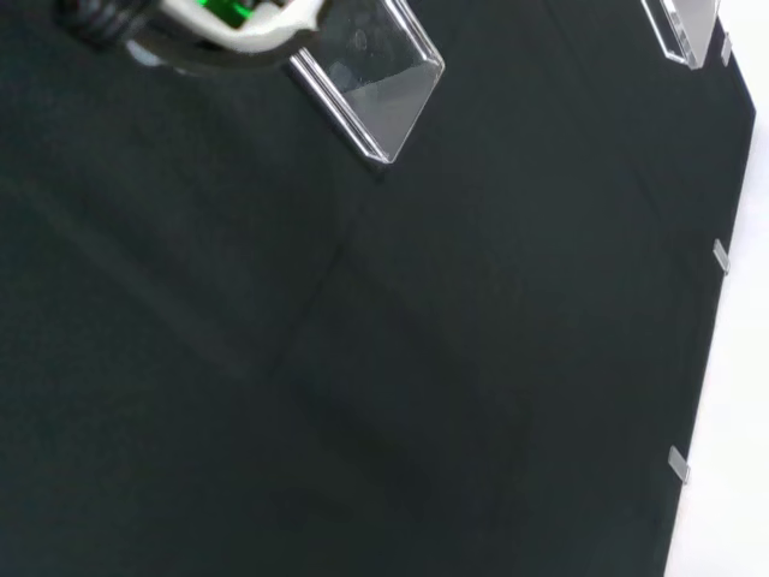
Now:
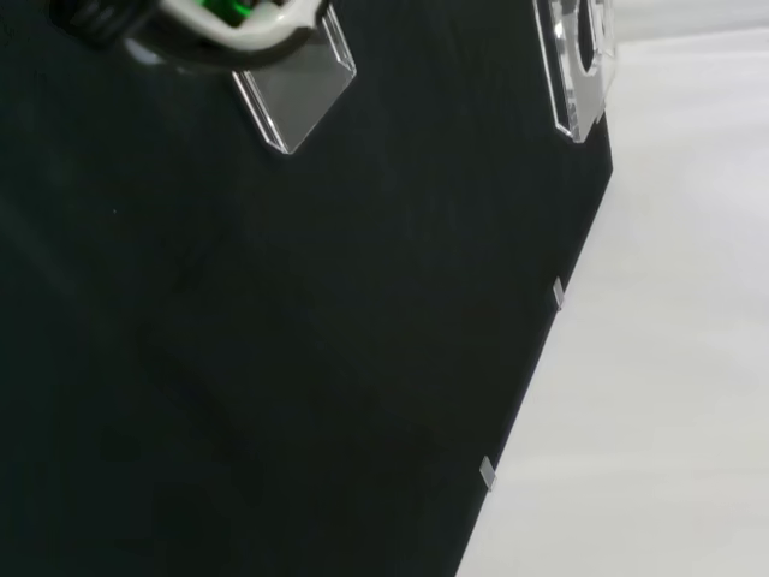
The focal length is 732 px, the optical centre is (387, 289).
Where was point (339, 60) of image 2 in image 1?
[425, 58]
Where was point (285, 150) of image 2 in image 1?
[386, 160]
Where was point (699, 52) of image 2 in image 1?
out of view
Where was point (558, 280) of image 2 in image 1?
[718, 242]
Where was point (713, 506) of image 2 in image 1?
out of view
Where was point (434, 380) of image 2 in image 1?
[595, 372]
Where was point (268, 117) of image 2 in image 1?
[364, 131]
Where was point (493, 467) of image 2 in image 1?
[683, 457]
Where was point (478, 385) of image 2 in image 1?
[648, 370]
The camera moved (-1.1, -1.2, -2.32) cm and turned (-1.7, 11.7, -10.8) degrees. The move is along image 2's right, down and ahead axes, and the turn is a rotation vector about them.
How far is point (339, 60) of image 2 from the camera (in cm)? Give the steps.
In image 1: (425, 58)
Lens distortion: small
Corrected for the turn = (425, 58) rotated by (1.7, -11.7, 10.8) degrees = (321, 30)
Parallax in y = 30 - 60 = -30 px
Pixels from centre = 30 - 289 = -259 px
Depth = (focal length * move down - pixels from centre * move ahead) / parallax = (732 * (-1.2) - (-259) * (-2.32)) / (-30) = (-878.4 - 600.88) / (-30) = -1479.28 / (-30) = 49.3 cm
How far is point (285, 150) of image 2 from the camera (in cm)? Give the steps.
In image 1: (386, 160)
Lens distortion: small
Corrected for the turn = (386, 160) rotated by (1.7, -11.7, 10.8) degrees = (262, 123)
Parallax in y = 123 - 150 = -27 px
Pixels from centre = 123 - 289 = -166 px
Depth = (focal length * move down - pixels from centre * move ahead) / parallax = (732 * (-1.2) - (-166) * (-2.32)) / (-27) = (-878.4 - 385.12) / (-27) = -1263.52 / (-27) = 46.8 cm
